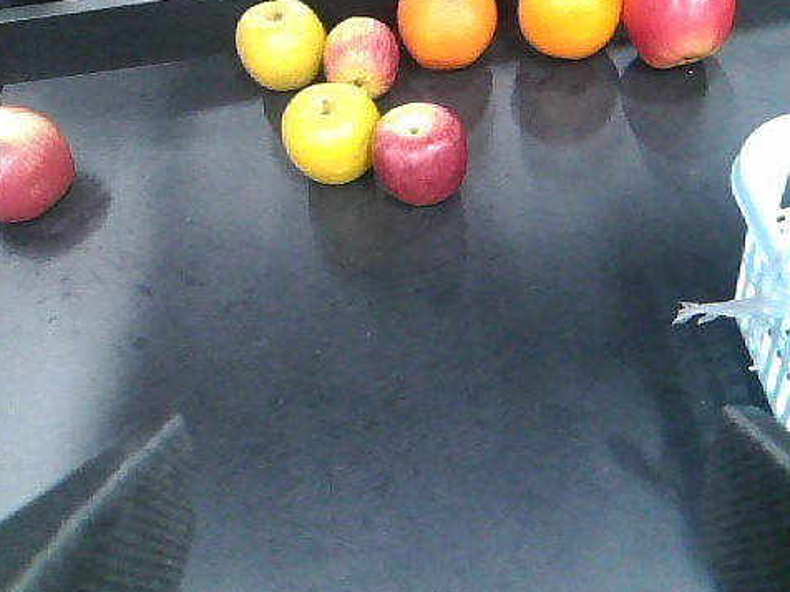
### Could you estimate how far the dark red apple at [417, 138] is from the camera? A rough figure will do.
approximately 61 centimeters

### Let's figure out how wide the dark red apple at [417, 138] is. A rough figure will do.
approximately 7 centimeters

